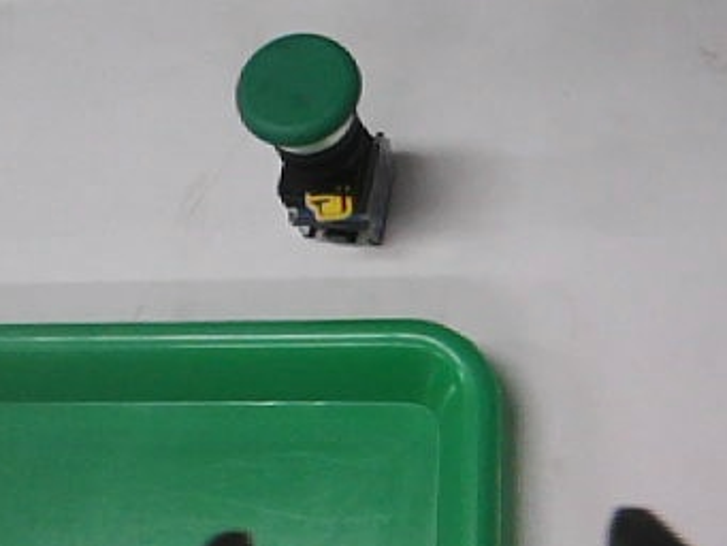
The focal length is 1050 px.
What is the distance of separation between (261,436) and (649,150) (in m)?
0.170

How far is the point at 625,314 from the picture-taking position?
0.348m

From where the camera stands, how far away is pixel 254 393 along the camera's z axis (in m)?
0.356

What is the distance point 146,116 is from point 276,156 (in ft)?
0.192

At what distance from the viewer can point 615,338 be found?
346mm

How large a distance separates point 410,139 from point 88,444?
6.23 inches

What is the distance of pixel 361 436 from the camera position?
1.139 ft

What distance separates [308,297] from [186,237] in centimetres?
5.4

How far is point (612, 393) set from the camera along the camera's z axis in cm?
33.8

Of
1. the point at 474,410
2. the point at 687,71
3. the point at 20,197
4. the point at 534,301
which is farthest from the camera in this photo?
the point at 20,197

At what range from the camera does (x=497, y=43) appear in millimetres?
404

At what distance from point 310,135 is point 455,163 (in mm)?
89

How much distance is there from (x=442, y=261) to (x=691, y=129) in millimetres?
101

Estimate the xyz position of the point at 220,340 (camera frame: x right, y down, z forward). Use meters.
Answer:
(-0.046, 0.022, 0.342)

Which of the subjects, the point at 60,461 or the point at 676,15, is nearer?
the point at 60,461

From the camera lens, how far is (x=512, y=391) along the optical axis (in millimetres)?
344

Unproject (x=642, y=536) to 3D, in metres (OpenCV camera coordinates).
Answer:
(0.028, 0.027, 0.104)

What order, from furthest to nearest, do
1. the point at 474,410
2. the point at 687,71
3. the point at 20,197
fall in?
the point at 20,197 > the point at 687,71 > the point at 474,410

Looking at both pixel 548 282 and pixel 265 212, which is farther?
pixel 265 212

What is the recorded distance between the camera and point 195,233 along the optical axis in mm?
393

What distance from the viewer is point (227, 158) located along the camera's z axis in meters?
0.404

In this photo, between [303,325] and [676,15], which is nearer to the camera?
[303,325]

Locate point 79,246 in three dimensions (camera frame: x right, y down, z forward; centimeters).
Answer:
(-10.5, -1.0, 40.0)
